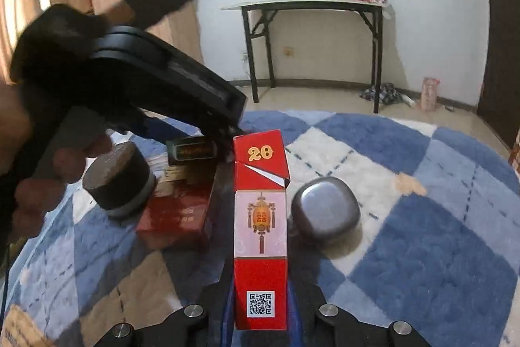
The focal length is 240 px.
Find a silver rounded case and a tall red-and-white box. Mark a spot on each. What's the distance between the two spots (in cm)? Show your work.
Silver rounded case: pixel (325, 205), depth ≈ 15.9 cm
Tall red-and-white box: pixel (261, 209), depth ≈ 10.7 cm
Difference across the image ≈ 4.3 cm
Depth difference = 15.9 - 10.7 = 5.2 cm
Straight-line distance = sqrt(difference across the image^2 + depth difference^2) = sqrt(4.3^2 + 5.2^2) = 6.7 cm
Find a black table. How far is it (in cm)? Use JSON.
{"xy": [311, 4], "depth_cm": 105.5}
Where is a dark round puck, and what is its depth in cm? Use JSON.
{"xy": [118, 185], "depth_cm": 19.1}
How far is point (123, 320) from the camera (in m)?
0.147
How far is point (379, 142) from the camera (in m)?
0.241
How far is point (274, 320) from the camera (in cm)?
9.8
